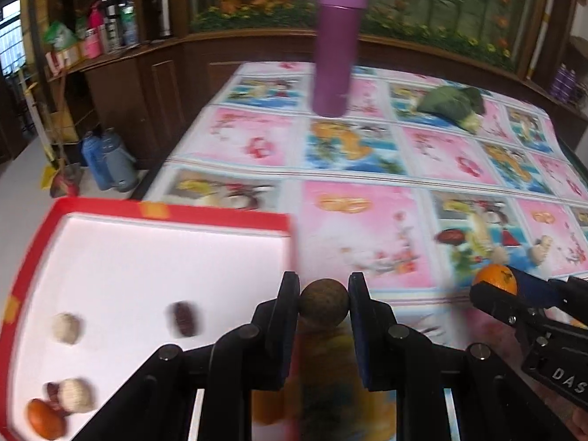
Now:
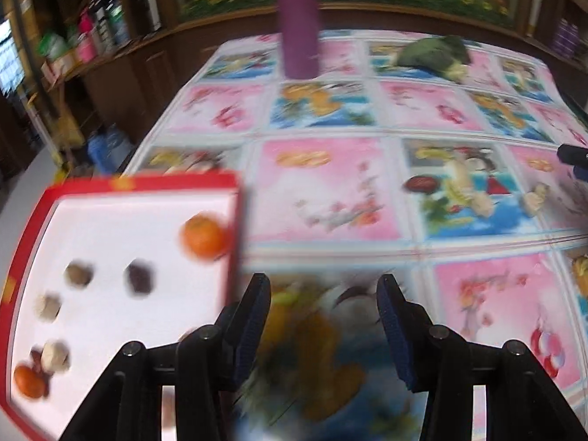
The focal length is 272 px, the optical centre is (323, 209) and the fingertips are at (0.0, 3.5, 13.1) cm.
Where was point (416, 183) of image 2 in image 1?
[448, 236]
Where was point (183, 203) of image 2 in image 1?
[228, 241]
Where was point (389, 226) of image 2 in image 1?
[425, 275]
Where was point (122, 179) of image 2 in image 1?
[153, 204]
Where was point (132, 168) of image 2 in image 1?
[159, 190]
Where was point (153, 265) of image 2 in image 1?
[199, 307]
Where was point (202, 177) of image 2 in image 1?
[251, 216]
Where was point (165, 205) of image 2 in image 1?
[205, 240]
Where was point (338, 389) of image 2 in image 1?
[390, 421]
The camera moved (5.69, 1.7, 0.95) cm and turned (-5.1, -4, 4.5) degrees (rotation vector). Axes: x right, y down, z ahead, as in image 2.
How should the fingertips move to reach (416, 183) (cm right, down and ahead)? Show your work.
Same point in image 1: (448, 236)
Lens distortion: too large to triangulate
Estimated depth ~ 23.8 cm
Right of the camera ~ 8.5 cm
Down from the camera ~ -2.3 cm
Offset = (right, down, depth) - fingertips = (8.5, -2.3, 23.8) - (0.0, 3.5, 13.1) = (8.5, -5.8, 10.7) cm
If I closed now, would that point be between the fingertips? no
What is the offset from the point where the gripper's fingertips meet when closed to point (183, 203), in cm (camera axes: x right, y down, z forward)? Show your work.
Same point in image 1: (228, 241)
Lens distortion: too large to triangulate
Estimated depth ~ 21.6 cm
Right of the camera ~ -12.2 cm
Down from the camera ~ -0.5 cm
Offset = (right, down, depth) - fingertips = (-12.2, -0.5, 21.6) - (0.0, 3.5, 13.1) = (-12.2, -4.0, 8.5) cm
If I closed now, would that point be between the fingertips? no
